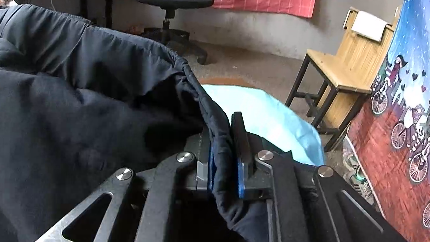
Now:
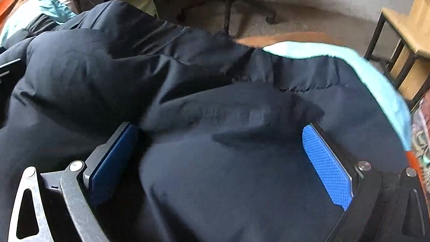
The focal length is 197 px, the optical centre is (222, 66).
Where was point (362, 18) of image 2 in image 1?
[292, 58]
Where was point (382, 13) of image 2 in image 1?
[307, 54]
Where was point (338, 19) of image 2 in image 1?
[268, 59]
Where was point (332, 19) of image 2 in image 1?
[262, 59]
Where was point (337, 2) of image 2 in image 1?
[269, 43]
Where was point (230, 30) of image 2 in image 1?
hidden
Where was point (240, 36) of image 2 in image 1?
hidden
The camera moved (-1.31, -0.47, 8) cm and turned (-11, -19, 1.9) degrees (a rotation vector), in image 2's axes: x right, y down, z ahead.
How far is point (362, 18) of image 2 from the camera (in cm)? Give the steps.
Same point in image 1: (292, 58)
Lens distortion: too large to triangulate
Depth by eye ≈ 143.9 cm
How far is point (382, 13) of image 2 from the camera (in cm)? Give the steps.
Same point in image 1: (307, 54)
Lens distortion: too large to triangulate
Depth by eye ≈ 63.8 cm
